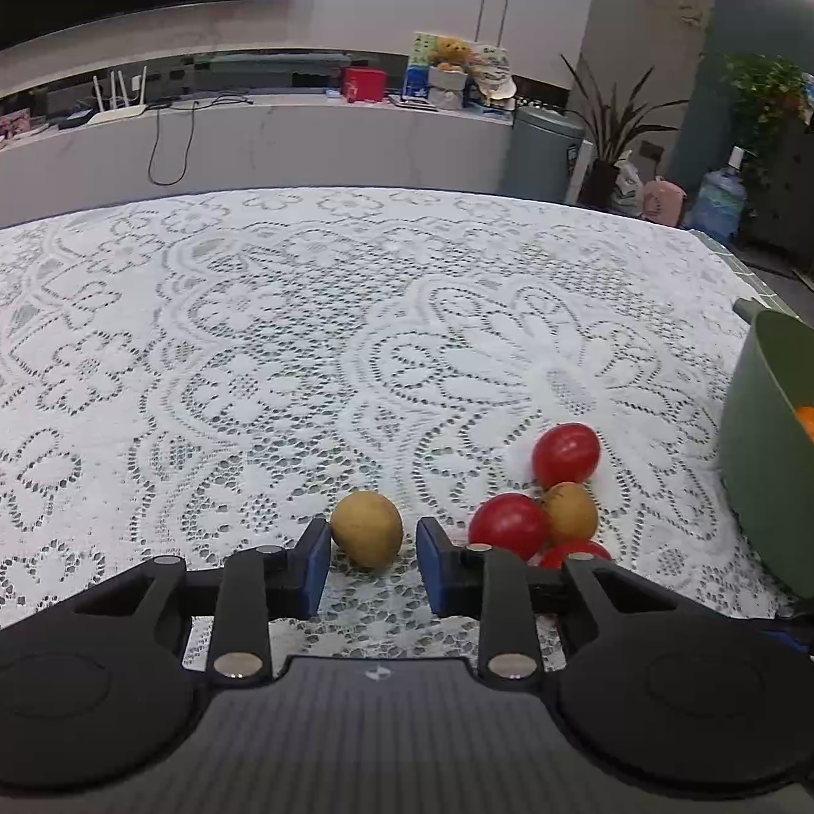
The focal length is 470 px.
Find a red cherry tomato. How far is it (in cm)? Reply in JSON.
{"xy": [508, 521], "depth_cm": 16.4}
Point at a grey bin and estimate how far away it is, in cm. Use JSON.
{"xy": [546, 142], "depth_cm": 128.2}
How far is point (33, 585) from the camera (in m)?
0.140
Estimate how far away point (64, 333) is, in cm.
24.0
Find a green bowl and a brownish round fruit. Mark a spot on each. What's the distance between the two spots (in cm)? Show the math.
Green bowl: at (776, 468), depth ~ 15.3 cm
Brownish round fruit: at (365, 521), depth ~ 15.9 cm
Offset across the image ~ 18.6 cm
Depth offset = 15.9 - 15.3 = 0.6 cm
Distance = sqrt(offset across the image**2 + depth offset**2) = sqrt(18.6**2 + 0.6**2) = 18.6 cm
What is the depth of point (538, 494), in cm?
20.2
